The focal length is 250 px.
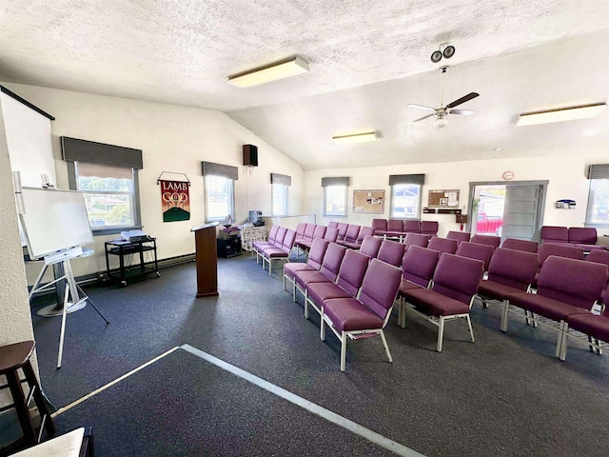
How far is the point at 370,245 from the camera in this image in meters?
3.93

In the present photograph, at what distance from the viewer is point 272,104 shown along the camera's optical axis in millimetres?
5516

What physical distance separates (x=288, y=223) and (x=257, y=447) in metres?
6.06

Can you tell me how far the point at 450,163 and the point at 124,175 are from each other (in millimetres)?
7658

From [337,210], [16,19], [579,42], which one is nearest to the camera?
[16,19]

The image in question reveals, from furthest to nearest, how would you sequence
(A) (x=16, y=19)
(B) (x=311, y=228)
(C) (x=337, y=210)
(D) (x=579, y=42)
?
(C) (x=337, y=210) > (B) (x=311, y=228) > (D) (x=579, y=42) > (A) (x=16, y=19)

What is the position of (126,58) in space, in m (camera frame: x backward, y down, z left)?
(-2.81, -1.90, 2.00)

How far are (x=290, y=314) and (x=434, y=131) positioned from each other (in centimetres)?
519

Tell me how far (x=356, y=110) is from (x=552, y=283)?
4.33 metres

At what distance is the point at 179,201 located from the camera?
5207 millimetres

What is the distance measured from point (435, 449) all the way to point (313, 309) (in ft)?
6.19

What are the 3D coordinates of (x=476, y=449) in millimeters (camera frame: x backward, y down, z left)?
(-1396, 1229, -954)

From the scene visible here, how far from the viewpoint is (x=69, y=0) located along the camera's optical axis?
191 centimetres

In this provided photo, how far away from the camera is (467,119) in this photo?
509cm

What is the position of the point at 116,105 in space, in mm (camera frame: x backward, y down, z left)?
(-4145, -2032, 3099)

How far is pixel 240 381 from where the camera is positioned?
6.20ft

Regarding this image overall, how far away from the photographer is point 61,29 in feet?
7.38

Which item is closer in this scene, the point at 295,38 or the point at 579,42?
the point at 295,38

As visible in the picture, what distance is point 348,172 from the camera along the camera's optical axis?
829 centimetres

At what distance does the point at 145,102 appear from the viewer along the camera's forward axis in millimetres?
4508

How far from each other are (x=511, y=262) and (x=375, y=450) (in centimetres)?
267

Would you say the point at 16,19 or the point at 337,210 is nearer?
the point at 16,19

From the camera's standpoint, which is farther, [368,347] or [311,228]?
[311,228]
